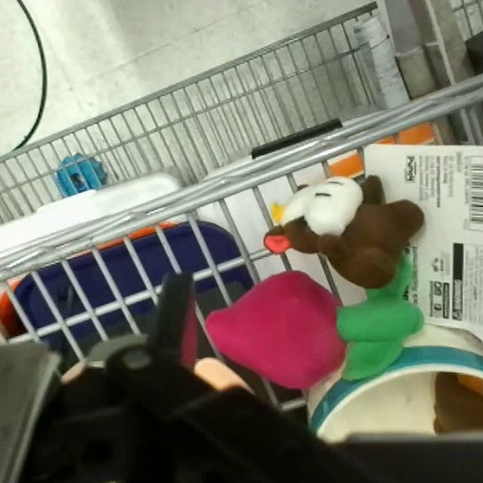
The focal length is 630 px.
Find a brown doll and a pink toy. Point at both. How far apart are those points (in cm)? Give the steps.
Brown doll: at (340, 223), depth ≈ 32.1 cm
Pink toy: at (275, 334), depth ≈ 33.8 cm
Gap across the image ≈ 6.7 cm
Depth gap = 33.8 - 32.1 = 1.7 cm
Distance = √(gap across the image² + depth gap²) = √(6.7² + 1.7²) = 6.9 cm
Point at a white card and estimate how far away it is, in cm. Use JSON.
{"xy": [460, 178], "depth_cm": 31.5}
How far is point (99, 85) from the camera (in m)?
1.059
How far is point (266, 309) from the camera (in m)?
0.347
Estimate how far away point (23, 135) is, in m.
1.093
